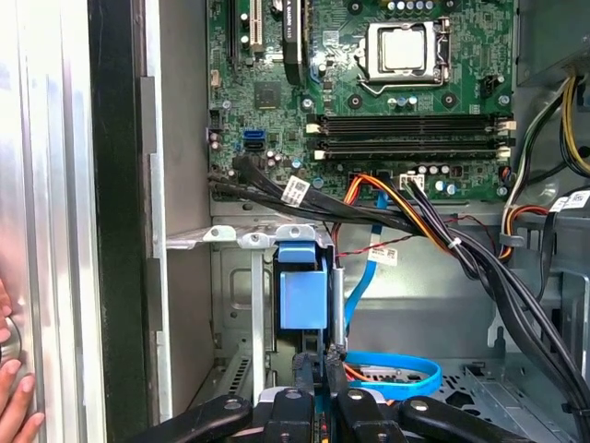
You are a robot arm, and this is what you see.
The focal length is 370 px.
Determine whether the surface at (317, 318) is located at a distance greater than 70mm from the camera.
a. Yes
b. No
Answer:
a.
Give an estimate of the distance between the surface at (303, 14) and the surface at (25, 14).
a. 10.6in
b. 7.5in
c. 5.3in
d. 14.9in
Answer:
a.
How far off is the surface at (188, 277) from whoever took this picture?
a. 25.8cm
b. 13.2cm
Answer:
a.
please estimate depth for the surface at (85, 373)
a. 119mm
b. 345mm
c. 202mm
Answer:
b.
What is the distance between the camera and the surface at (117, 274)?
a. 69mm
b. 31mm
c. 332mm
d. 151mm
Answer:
d.
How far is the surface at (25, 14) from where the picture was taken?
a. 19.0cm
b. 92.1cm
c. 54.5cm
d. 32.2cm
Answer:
d.
